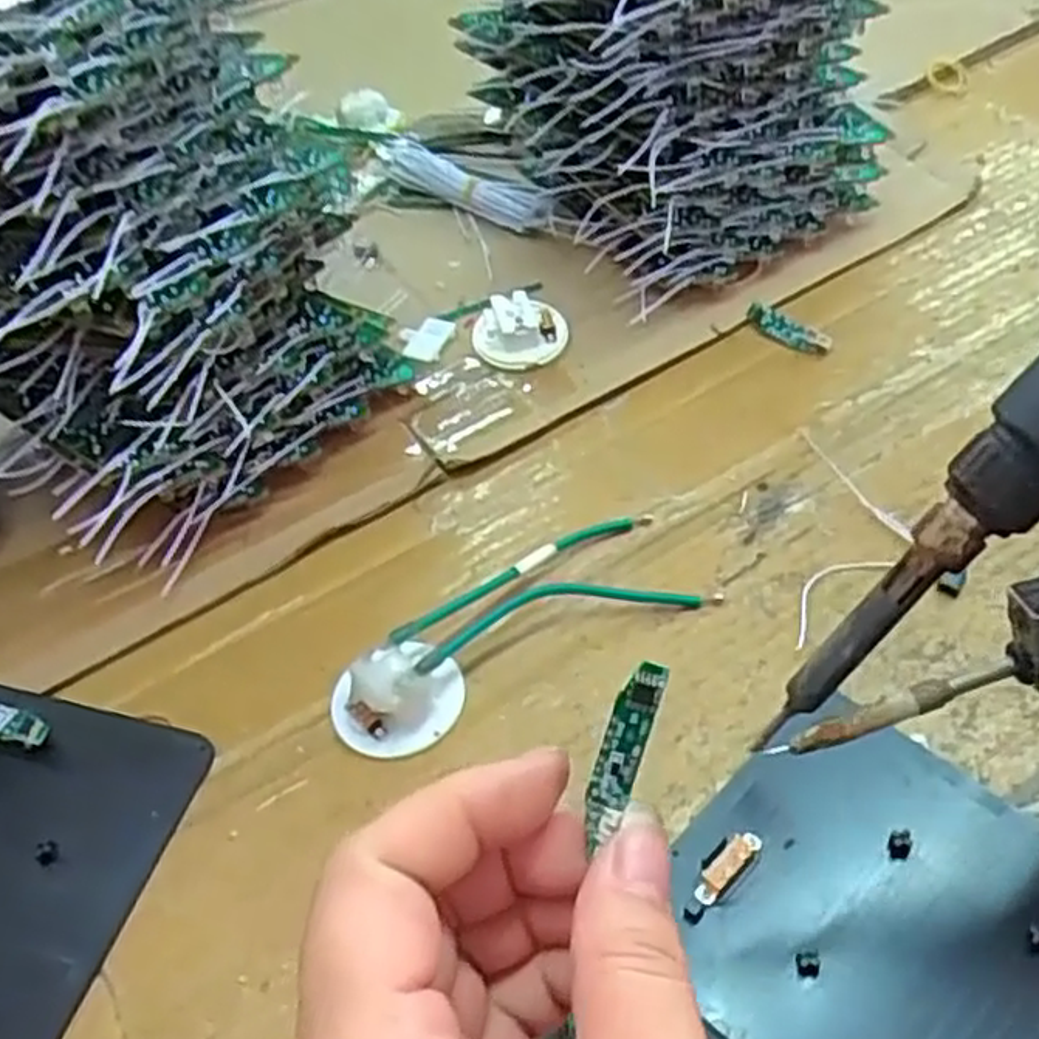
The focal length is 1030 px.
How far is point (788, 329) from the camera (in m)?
0.434
